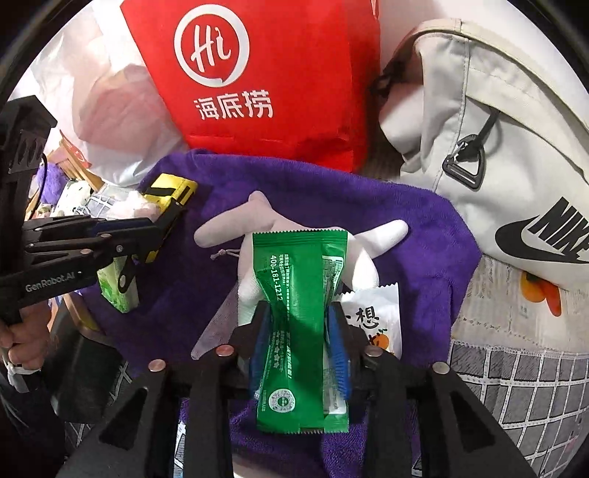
Input: What is the distance between the camera and pixel column 310, row 292?
Output: 119 millimeters
Input: For pixel column 451, row 198 and pixel column 205, row 153, which is farther from the camera?
Output: pixel column 205, row 153
Input: Tell me the distance from the camera to pixel column 322, row 122.
Output: 158 millimeters
Input: What's the depth of pixel column 463, row 268 in this frame?
Output: 121 millimeters
Input: How far from pixel column 201, row 69 is pixel column 463, row 268?
Output: 261 millimeters
Input: Judging from the image, how far is pixel column 322, row 122 from pixel column 310, row 292?
Output: 129 millimeters
Input: Range to pixel column 201, row 69?
Output: 140 millimeters
Input: Looking at this photo, what's the depth of pixel column 414, row 88?
Output: 133 millimeters
